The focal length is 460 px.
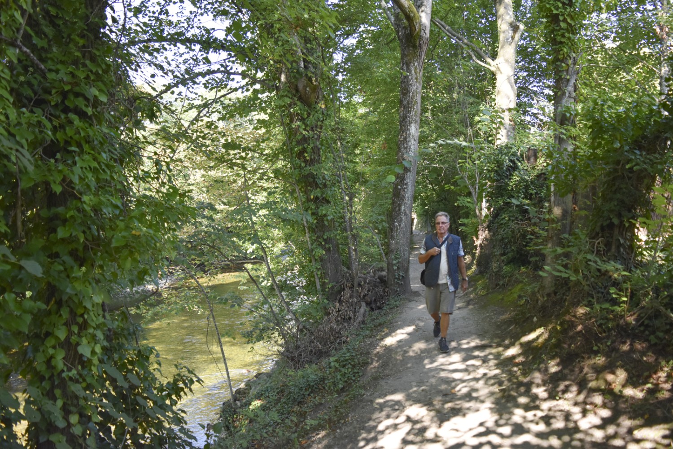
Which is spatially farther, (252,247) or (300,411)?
(252,247)

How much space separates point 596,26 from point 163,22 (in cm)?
1418

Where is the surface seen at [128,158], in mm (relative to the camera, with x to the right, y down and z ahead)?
(-2027, -644, 4504)

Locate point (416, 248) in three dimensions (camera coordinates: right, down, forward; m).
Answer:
(5.22, 1.53, 30.16)

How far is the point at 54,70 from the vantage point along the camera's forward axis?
3730 millimetres

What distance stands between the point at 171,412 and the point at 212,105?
7204 mm

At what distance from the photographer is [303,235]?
11484mm

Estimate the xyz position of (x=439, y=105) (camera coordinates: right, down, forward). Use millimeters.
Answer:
(4210, -4892, 19016)

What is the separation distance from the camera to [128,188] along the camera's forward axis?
4.41 m

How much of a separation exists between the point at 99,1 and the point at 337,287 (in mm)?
8077

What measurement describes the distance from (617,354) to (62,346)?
16.6 ft

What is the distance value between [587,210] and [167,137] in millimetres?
5381

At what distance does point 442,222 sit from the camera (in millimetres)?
6656

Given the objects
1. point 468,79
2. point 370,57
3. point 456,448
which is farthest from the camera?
point 468,79

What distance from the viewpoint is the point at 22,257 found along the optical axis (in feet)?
10.8

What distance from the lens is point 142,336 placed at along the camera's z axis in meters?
4.75

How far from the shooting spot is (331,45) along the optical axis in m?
11.8

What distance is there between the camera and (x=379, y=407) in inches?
227

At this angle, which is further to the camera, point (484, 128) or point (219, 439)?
point (484, 128)

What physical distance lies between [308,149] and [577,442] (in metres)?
8.05

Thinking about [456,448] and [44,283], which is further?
[456,448]

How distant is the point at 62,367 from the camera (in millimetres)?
3479

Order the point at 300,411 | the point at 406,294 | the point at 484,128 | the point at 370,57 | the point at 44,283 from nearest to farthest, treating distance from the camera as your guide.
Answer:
the point at 44,283 → the point at 300,411 → the point at 484,128 → the point at 406,294 → the point at 370,57
